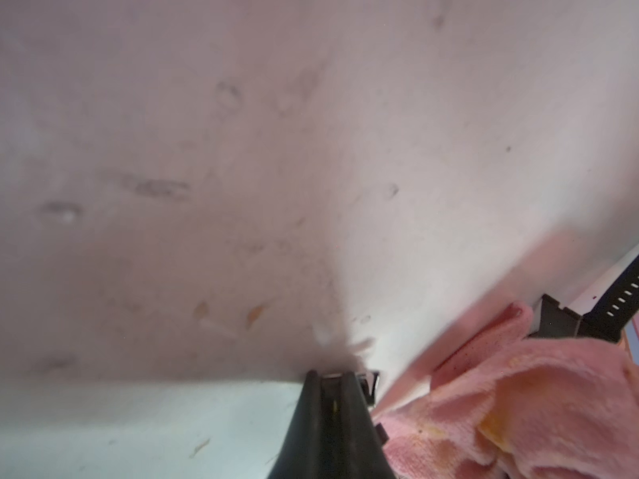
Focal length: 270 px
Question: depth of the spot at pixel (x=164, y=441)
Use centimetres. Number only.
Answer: 8.1

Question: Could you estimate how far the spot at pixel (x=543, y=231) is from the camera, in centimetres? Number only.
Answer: 10.5

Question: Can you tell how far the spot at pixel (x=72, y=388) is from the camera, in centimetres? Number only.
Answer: 5.4

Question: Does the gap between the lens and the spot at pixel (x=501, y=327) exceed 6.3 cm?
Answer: Yes

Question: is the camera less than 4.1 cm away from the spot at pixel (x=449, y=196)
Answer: No

